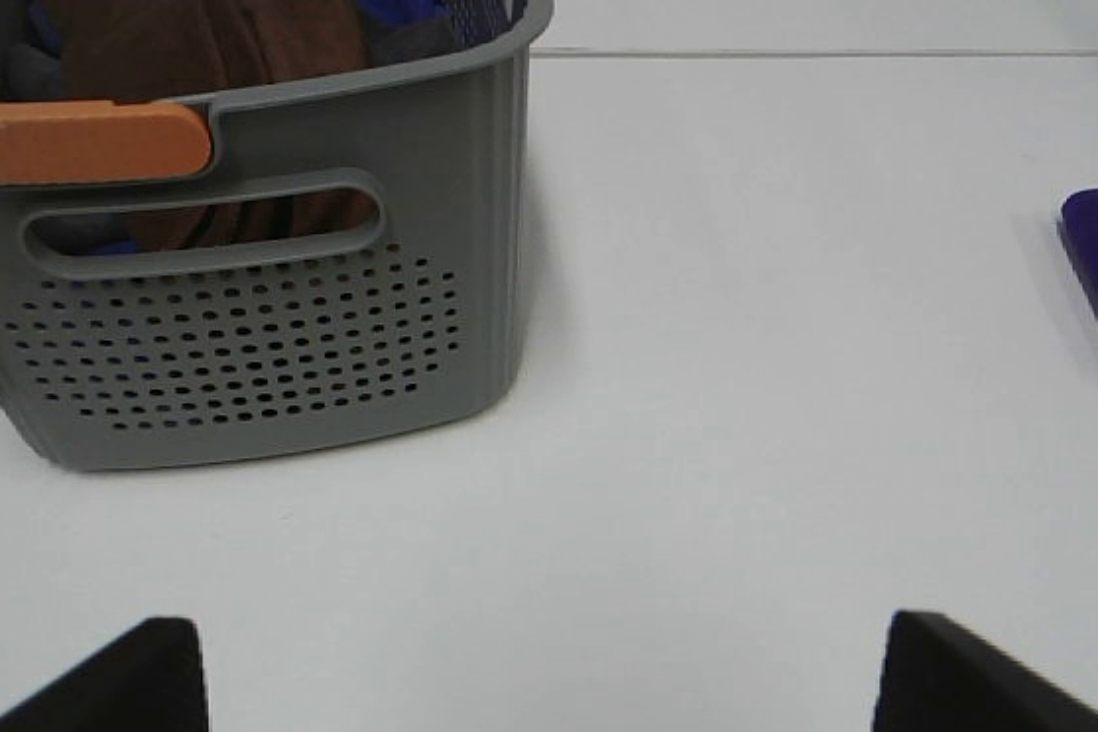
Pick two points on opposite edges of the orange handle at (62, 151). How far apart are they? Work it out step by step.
True size ≈ 2.3 cm
Edges: (62, 101), (63, 183)
Size in the image = √((63 − 62)² + (183 − 101)²) = 82 px
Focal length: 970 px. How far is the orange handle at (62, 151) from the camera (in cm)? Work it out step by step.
Depth = focal length × true size ÷ size in the image = 970 × 2.3 ÷ 82 = 27.2 cm
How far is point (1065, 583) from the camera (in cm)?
41.0
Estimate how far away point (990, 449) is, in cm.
45.5
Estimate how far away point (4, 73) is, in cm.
46.7
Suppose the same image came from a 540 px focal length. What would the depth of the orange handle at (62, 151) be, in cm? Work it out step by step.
Depth = focal length × true size ÷ size in the image = 540 × 2.3 ÷ 82 = 15.1 cm
